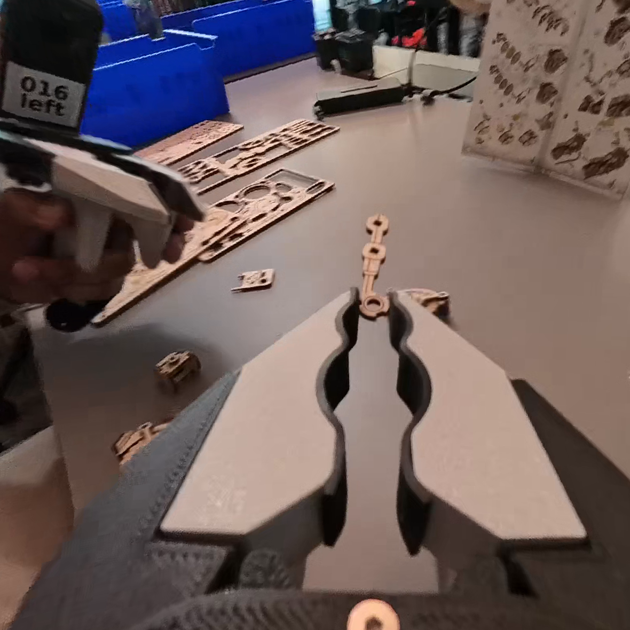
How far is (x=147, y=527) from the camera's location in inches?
2.66

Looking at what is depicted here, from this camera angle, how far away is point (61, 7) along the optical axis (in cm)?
27.7

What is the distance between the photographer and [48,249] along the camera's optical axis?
0.293 meters

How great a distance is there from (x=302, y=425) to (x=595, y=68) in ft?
1.375

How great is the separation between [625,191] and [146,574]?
0.443 m

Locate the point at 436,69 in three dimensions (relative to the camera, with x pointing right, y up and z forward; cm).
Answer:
(22.0, 42.5, 74.3)

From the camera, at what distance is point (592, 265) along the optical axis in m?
0.290

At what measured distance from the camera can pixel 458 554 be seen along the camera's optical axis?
0.215ft

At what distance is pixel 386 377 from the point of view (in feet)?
0.848

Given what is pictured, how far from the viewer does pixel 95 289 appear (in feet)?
0.997

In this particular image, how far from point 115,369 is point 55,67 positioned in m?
0.191

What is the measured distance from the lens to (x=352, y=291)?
136 mm

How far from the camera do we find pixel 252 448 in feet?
0.258

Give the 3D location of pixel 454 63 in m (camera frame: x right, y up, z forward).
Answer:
(0.254, 0.443, 0.752)

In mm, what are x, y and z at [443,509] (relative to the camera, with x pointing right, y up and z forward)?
(21, -31, 65)
